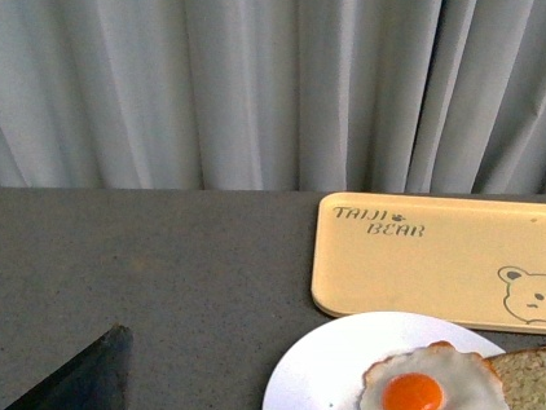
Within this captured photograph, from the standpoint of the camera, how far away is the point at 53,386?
0.079 metres

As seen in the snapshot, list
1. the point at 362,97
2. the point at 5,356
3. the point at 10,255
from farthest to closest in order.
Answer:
the point at 362,97, the point at 10,255, the point at 5,356

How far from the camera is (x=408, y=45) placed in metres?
0.584

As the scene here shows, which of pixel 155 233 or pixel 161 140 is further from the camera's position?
pixel 161 140

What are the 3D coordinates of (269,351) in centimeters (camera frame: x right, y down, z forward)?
(-0.3, 12.3, 42.9)

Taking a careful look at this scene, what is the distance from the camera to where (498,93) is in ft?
1.990

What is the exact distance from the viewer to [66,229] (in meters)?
0.620

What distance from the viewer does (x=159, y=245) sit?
58.3 centimetres

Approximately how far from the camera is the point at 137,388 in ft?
1.297

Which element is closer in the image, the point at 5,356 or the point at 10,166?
the point at 5,356

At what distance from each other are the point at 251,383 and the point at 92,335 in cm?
15.3

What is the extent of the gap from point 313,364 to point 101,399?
1.030 feet

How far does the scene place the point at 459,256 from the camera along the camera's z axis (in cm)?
54.4

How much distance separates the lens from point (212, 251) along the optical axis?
0.567 metres

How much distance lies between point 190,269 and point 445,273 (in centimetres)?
26.3

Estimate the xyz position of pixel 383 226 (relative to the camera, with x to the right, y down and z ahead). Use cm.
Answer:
(12.8, 2.6, 59.4)

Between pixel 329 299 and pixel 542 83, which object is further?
pixel 542 83

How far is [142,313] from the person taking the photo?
0.476 meters

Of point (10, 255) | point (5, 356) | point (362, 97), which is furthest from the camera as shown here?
point (362, 97)

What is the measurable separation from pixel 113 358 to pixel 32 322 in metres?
0.432

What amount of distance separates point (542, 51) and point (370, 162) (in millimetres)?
241

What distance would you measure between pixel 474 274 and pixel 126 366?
0.484 meters

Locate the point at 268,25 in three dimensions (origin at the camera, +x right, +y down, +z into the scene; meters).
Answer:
(-0.005, -0.202, 0.595)
